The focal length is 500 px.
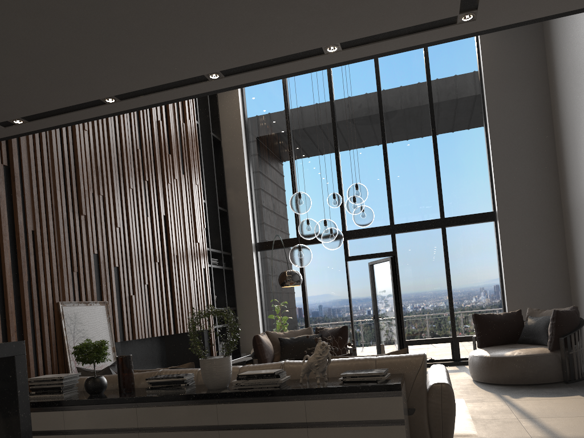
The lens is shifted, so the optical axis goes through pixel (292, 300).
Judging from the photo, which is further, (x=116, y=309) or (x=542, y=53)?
(x=542, y=53)

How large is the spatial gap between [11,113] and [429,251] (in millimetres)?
6918

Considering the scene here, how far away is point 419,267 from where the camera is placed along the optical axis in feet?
28.8

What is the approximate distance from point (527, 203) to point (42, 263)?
7.14 metres

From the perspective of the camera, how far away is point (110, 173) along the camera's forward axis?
567cm

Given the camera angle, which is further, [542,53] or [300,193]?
[542,53]

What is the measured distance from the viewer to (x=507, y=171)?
321 inches

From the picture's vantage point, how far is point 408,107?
29.0ft

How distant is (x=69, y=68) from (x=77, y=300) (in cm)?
262

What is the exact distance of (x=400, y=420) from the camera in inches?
112

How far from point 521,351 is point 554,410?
159 cm

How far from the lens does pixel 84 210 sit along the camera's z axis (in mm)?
5098

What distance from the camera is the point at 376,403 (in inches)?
114

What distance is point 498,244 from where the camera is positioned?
27.4ft

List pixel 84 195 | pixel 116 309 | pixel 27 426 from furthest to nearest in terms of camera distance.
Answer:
pixel 116 309
pixel 84 195
pixel 27 426

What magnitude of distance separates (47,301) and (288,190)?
5.72m

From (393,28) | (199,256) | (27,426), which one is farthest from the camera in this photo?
(199,256)

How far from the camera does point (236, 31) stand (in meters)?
2.61

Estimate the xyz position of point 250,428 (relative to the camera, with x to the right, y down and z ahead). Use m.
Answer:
(-0.26, 0.80, 3.11)

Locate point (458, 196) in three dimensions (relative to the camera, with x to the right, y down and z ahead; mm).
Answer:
(2867, -1790, 8610)

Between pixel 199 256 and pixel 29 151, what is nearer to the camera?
pixel 29 151

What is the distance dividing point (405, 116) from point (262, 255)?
11.8 feet

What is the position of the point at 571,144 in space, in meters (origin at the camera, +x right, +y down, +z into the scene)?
(4.01, -2.23, 7.15)
